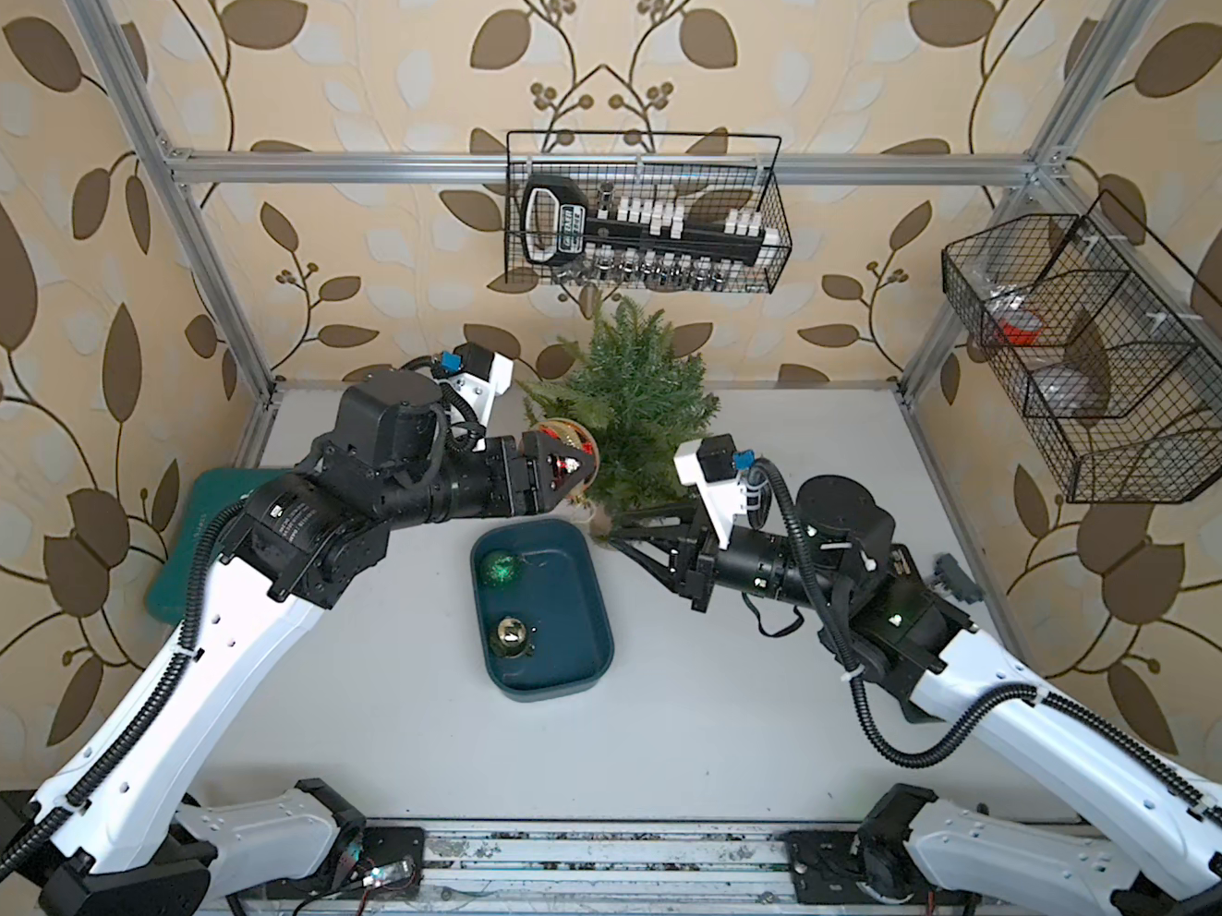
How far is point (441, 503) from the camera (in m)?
0.523
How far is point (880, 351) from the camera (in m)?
1.214
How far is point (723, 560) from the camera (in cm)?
59.0
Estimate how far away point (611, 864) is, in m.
0.766
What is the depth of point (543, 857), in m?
0.769
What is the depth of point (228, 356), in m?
1.177
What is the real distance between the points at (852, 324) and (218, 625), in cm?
109.8
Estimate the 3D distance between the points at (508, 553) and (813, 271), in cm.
65.5
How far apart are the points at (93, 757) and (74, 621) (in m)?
0.498
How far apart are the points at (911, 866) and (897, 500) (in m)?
0.582
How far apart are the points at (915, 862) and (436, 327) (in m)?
0.968
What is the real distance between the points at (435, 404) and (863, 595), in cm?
36.5
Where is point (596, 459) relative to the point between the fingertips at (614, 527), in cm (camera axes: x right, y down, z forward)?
-2.0, -6.6, -2.8
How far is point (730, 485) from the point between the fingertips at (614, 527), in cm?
13.3
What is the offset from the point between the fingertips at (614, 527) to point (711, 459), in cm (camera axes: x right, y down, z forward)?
7.1, -6.6, -9.1
